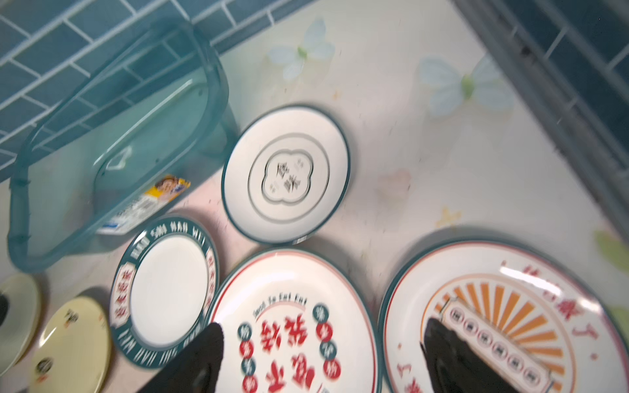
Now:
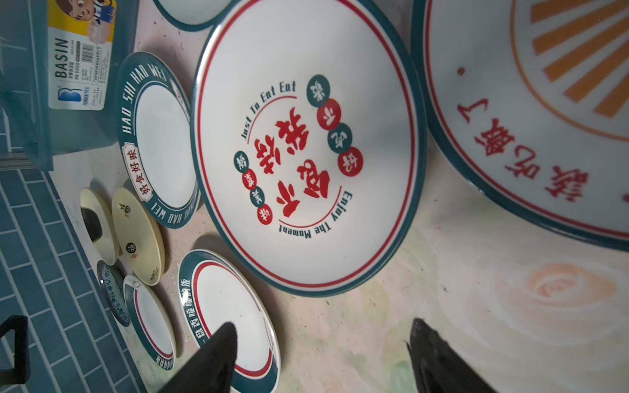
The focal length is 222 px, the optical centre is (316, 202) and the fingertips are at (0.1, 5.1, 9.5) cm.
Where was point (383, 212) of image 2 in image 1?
out of view
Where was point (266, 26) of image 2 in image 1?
[301, 265]
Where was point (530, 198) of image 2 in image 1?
out of view
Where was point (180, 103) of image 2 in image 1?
[208, 265]
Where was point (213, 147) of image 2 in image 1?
[226, 313]
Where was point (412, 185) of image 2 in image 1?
out of view
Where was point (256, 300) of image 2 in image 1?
out of view
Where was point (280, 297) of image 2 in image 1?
out of view
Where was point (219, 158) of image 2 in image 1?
[227, 323]
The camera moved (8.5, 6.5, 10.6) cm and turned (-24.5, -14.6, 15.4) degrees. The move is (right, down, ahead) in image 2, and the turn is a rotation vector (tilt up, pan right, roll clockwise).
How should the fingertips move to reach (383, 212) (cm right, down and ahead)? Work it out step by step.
Same point in image 1: out of view, so can't triangulate
Estimated depth ≈ 14.4 cm
Right of the camera ≈ 4.4 cm
Down from the camera ≈ 0.5 cm
Offset = (right, down, depth) − fingertips = (4.4, 0.5, 14.4) − (0.1, 5.1, 9.5) = (4.3, -4.6, 4.9) cm
If I closed now, would that point be between the fingertips? no
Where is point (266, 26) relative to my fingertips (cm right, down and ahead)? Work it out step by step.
Same point in image 1: (301, 265)
Lens distortion: small, but non-square pixels can throw off triangulation
Estimated depth ≈ 15.6 cm
Right of the camera ≈ -3.6 cm
Down from the camera ≈ -11.6 cm
Offset = (right, down, depth) − fingertips = (-3.6, -11.6, 15.6) − (0.1, 5.1, 9.5) = (-3.7, -16.7, 6.1) cm
If I closed now, would that point be between the fingertips? no
